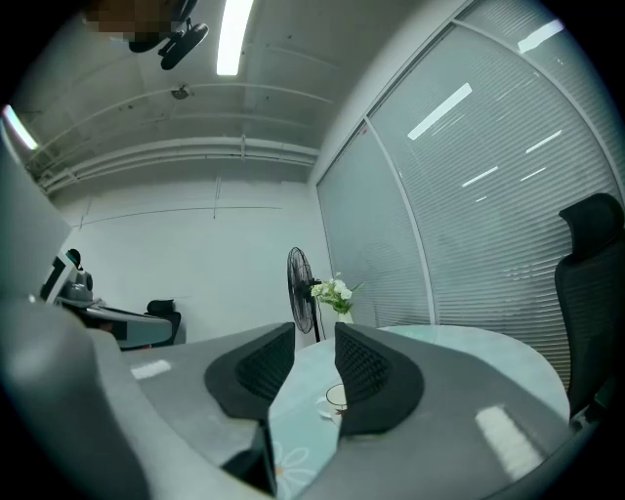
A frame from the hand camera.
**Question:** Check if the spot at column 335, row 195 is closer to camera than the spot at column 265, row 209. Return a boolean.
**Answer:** True

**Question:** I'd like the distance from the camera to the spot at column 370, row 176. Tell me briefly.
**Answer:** That's 3.6 ft.

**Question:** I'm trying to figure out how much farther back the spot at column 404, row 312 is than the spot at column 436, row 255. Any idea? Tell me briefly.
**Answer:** Approximately 0.6 ft.

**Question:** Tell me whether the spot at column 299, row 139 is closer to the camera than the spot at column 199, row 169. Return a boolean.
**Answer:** False

